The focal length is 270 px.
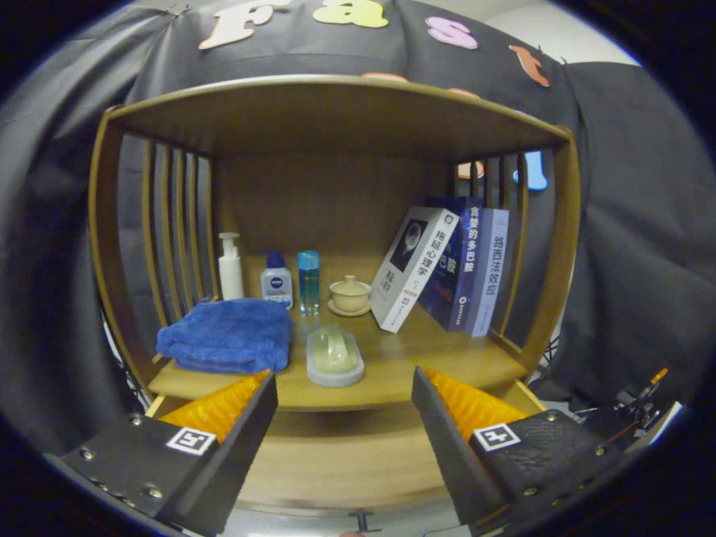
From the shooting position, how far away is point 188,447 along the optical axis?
0.053 metres

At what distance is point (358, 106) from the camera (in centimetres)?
25.4

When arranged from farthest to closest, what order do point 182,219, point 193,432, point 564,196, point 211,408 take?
point 182,219
point 564,196
point 211,408
point 193,432

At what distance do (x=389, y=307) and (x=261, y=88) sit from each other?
1.337ft

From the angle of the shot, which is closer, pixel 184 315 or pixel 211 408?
pixel 211 408

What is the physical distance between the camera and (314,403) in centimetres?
26.6

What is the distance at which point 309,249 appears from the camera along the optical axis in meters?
0.569

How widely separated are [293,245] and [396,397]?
40.9cm

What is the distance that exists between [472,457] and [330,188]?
56.0 cm

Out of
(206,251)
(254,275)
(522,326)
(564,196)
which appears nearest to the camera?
(564,196)

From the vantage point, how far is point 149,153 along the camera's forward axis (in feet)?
0.781

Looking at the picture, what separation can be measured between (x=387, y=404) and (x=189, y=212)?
46.5cm

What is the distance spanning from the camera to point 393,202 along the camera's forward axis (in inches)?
22.50

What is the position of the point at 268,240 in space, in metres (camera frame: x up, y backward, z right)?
(0.070, -0.549, -0.192)

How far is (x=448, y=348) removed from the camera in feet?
1.310

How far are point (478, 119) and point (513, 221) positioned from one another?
19.6cm

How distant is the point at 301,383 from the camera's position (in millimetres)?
301

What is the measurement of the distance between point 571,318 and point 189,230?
4.384 ft

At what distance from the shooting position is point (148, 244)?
27.1 cm

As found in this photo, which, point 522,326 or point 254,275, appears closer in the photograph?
point 254,275

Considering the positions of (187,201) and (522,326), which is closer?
(187,201)

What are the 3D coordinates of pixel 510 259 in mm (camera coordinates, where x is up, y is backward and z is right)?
(19, -406, 262)

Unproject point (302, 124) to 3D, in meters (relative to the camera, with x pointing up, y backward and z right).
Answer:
(0.231, -0.316, -0.075)
